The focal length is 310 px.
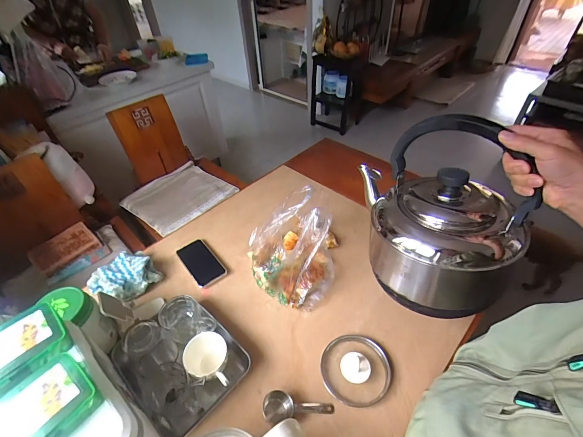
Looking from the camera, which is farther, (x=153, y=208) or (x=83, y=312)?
(x=153, y=208)

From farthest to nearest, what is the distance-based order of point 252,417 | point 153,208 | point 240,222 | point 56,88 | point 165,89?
point 165,89, point 56,88, point 153,208, point 240,222, point 252,417

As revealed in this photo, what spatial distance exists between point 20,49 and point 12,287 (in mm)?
1106

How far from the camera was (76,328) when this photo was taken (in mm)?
543

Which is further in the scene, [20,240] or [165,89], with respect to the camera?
[165,89]

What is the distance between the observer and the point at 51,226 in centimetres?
125.2

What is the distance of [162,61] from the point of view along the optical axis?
2.192 m

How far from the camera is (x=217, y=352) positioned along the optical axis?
0.631m

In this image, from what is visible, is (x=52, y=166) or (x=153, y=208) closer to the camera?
(x=52, y=166)

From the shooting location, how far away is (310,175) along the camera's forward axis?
3.654ft

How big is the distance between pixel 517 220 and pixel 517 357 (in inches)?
8.55

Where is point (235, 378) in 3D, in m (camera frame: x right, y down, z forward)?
(-0.121, 0.345, 0.666)

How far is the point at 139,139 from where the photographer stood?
1547mm

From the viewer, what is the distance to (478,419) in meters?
0.282

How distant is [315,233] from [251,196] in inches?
12.91

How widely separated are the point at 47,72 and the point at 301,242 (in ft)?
5.882

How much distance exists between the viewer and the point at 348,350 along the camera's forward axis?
2.149 ft

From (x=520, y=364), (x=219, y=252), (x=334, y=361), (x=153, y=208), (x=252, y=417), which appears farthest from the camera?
(x=153, y=208)

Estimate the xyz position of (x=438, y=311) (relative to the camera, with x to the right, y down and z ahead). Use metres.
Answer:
(0.253, 0.160, 0.529)

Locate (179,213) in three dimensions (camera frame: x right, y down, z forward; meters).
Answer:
(-0.535, -0.024, 1.471)

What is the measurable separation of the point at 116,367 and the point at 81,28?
241.3 cm

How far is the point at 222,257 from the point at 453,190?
1.994 feet

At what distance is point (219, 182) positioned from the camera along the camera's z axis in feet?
5.404
